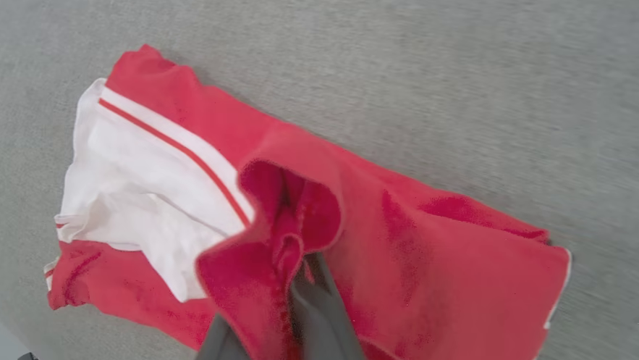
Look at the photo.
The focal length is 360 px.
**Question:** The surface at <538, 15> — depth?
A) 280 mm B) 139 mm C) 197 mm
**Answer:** C

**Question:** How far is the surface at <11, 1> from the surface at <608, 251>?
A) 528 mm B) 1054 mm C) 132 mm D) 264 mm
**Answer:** A

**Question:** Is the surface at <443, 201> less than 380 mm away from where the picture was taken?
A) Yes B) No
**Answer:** A

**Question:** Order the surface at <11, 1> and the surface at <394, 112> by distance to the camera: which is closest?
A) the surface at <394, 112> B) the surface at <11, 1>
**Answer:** A

